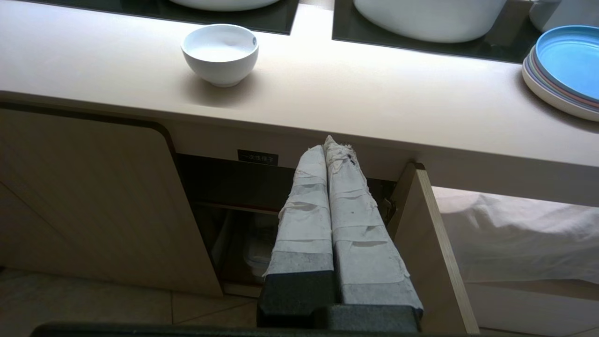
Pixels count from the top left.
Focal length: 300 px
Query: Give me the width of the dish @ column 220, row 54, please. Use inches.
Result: 4.1 inches
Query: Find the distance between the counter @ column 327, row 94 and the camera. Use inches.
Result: 19.0 inches
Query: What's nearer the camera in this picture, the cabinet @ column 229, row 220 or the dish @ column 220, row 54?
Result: the dish
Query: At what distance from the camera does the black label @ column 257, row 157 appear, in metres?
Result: 0.494 metres
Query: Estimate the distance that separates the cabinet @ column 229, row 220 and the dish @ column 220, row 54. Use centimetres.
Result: 70.9 centimetres
